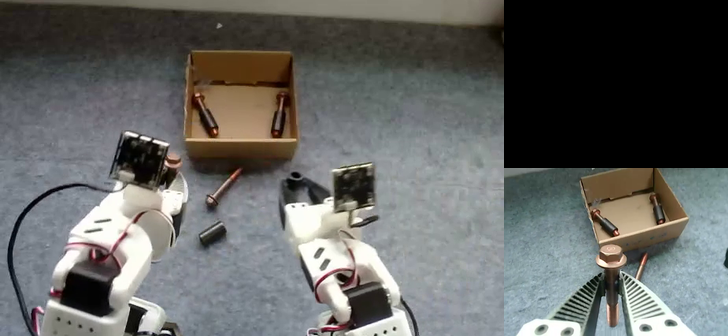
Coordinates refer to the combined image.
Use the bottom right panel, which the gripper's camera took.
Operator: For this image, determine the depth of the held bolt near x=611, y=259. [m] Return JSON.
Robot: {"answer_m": 0.106}
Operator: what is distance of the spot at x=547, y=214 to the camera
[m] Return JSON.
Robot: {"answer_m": 0.335}
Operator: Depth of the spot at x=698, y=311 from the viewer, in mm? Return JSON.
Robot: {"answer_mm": 237}
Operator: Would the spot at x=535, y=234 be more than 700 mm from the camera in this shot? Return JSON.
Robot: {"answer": false}
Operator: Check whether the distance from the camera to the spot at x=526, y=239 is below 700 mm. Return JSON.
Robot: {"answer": true}
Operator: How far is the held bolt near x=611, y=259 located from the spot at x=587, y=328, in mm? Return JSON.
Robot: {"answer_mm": 43}
